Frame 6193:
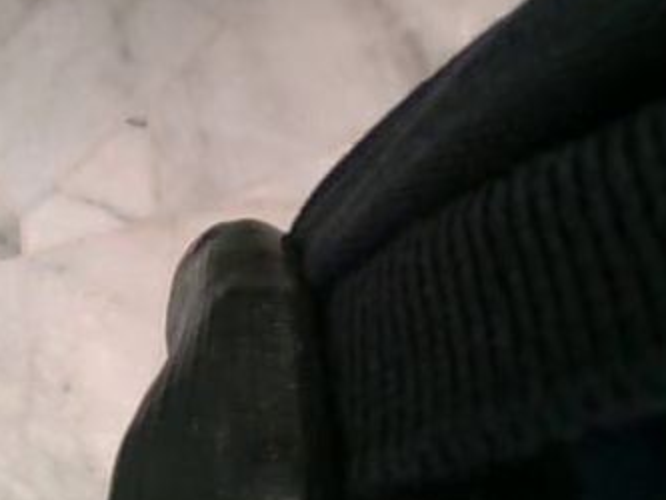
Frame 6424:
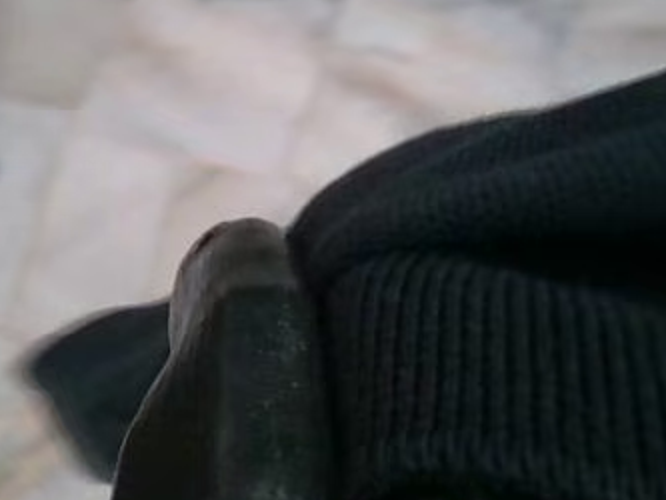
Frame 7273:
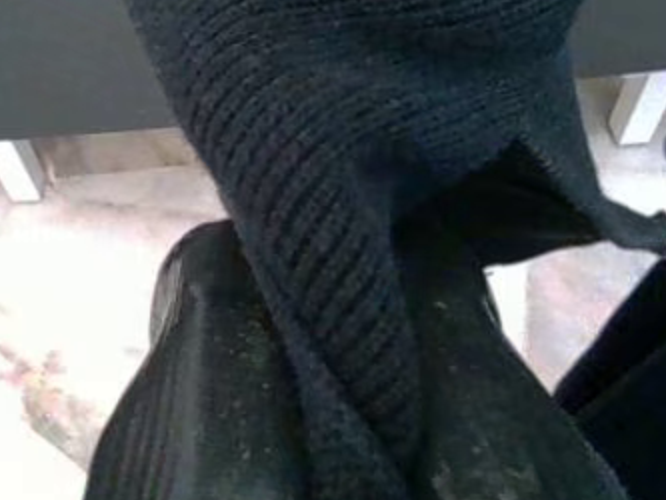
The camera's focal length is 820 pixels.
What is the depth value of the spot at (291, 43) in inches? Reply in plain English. The depth is 2.5 inches.
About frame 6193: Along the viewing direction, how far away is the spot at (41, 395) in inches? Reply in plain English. Roughly 33.1 inches from the viewpoint.
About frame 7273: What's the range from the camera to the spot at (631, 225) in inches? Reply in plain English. That's 4.1 inches.
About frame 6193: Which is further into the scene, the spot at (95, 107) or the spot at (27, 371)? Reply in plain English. I think the spot at (95, 107).
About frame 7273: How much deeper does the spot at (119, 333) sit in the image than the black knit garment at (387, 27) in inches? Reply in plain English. It's 30.4 inches deeper.
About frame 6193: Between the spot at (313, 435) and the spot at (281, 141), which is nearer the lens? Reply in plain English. The spot at (313, 435) is closer.
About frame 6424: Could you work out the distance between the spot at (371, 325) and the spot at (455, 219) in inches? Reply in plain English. Close to 0.5 inches.
